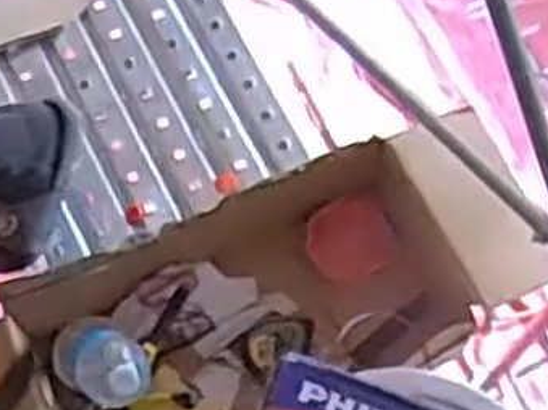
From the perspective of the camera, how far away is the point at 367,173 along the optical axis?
145.5cm

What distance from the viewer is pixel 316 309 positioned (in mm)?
1526

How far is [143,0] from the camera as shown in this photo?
1.723 meters

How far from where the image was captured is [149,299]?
150.5cm

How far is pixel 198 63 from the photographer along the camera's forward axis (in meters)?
1.688

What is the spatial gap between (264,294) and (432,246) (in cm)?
23.5

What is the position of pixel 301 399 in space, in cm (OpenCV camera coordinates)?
(2.4, 16.9, 100.9)

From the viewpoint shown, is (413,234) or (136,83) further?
(136,83)

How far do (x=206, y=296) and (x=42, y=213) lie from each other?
246 millimetres

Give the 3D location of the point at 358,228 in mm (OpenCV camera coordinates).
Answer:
(107, 30, 1498)

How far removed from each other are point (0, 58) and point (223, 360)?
581mm

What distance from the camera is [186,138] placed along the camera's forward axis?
164.5cm

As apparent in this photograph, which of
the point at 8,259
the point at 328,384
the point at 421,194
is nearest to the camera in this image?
the point at 328,384

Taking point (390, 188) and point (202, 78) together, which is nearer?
point (390, 188)

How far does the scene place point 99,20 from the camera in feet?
5.625

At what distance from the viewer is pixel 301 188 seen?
1.451 meters

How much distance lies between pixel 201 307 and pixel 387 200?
0.273m

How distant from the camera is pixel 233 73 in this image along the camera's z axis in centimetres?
167.9

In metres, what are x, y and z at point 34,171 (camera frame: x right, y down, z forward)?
(-0.313, -0.043, 1.518)

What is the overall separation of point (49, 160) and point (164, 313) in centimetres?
26.8

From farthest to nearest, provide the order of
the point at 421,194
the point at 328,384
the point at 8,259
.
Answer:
the point at 8,259
the point at 421,194
the point at 328,384

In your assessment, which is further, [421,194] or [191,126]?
[191,126]

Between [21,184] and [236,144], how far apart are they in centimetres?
30.5
